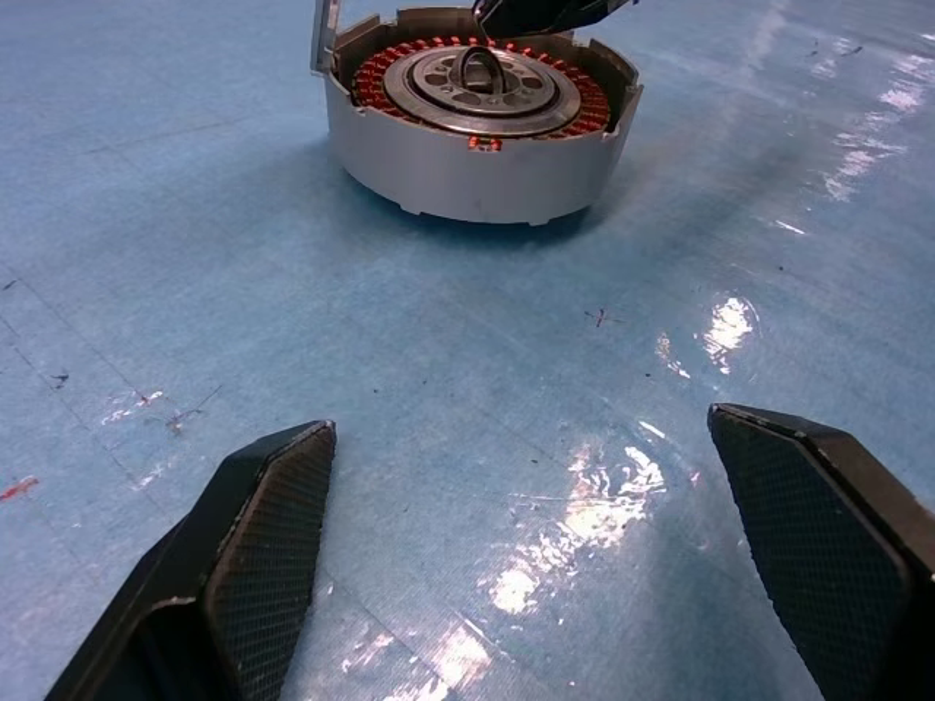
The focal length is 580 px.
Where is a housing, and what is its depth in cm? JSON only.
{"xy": [468, 167], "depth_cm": 13.8}
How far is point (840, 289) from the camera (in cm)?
16.8
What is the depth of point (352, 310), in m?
0.13
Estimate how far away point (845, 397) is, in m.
0.14
